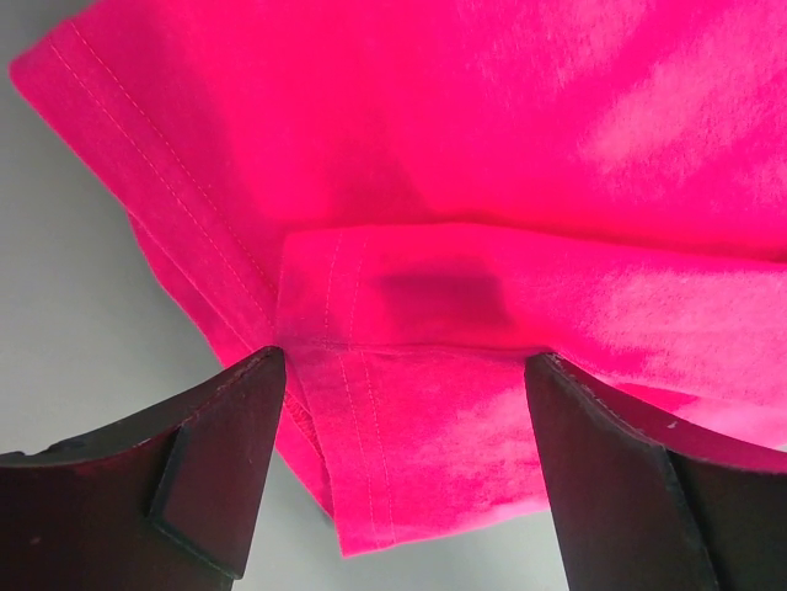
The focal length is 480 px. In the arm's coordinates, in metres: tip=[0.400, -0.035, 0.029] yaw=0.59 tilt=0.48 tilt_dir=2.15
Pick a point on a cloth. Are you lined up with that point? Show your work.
Cloth: at (419, 196)
Spot straight below the gripper: (402, 358)
Gap right in the picture ≈ 0.005 m
Gap up in the picture ≈ 0.049 m
Picture right, in the arm's axes = (cos(yaw), sin(yaw)) = (cos(0.59), sin(0.59)) = (0.831, 0.556)
Picture up, in the arm's axes = (-sin(yaw), cos(yaw)) = (-0.556, 0.831)
Move = gap right × picture right + gap up × picture up = 0.005 × (0.831, 0.556) + 0.049 × (-0.556, 0.831) = (-0.023, 0.043) m
New position = tip + move = (0.400, -0.035) + (-0.023, 0.043) = (0.377, 0.008) m
Distance to move = √((-0.023)² + 0.043²) = 0.049 m
Lined up (within 0.02 m)? 0.049 ≥ 0.02, so no
